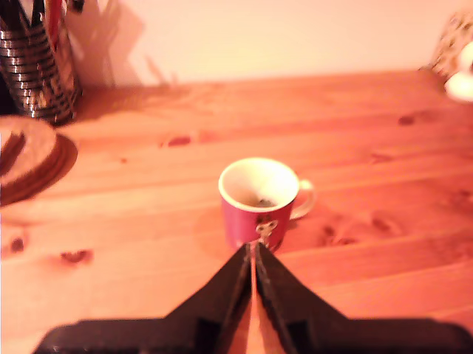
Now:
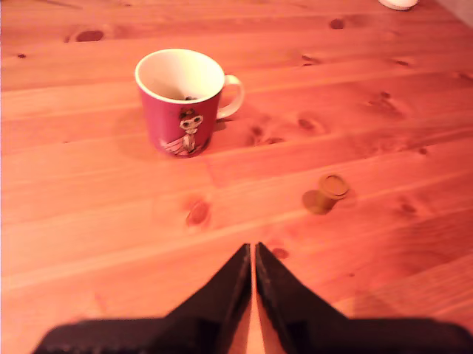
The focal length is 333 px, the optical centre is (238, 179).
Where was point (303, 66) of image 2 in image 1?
[373, 163]
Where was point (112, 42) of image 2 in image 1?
[198, 146]
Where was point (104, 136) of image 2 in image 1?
[186, 234]
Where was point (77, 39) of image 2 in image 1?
[169, 144]
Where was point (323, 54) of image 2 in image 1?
[394, 151]
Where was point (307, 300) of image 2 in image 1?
on the gripper
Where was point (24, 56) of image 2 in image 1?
[126, 161]
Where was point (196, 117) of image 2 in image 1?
[271, 222]
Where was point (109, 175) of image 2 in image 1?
[189, 273]
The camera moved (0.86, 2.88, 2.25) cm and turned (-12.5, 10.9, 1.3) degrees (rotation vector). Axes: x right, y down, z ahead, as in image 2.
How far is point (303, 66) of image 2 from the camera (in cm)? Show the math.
In image 1: (373, 163)
Lens distortion: small
With the camera's turn undone = (373, 163) rotated by (12.5, -10.9, -1.3) degrees = (306, 89)
Disparity in y = 89 - 66 = 23 px
Pixels from centre = 89 - 179 = -90 px
Depth = (focal length · move down - pixels from centre · move ahead) / disparity = (333 · 2.88 - (-90) · 2.25) / 23 = (959.04 - (-202.5)) / 23 = 1161.54 / 23 = 50.5 cm
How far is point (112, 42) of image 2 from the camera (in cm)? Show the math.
In image 1: (198, 146)
Lens distortion: small
With the camera's turn undone = (198, 146) rotated by (12.5, -10.9, -1.3) degrees = (126, 68)
Disparity in y = 68 - 42 = 26 px
Pixels from centre = 68 - 179 = -111 px
Depth = (focal length · move down - pixels from centre · move ahead) / disparity = (333 · 2.88 - (-111) · 2.25) / 26 = (959.04 - (-249.75)) / 26 = 1208.79 / 26 = 46.5 cm
